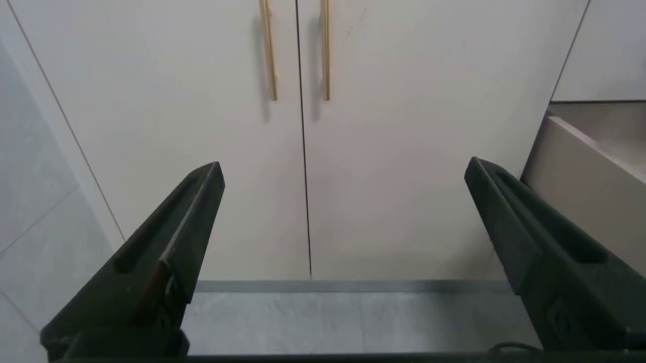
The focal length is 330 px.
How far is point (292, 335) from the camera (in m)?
0.771
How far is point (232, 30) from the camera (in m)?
0.465
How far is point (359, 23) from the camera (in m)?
0.463
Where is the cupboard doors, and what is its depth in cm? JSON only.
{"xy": [404, 121], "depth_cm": 54.8}
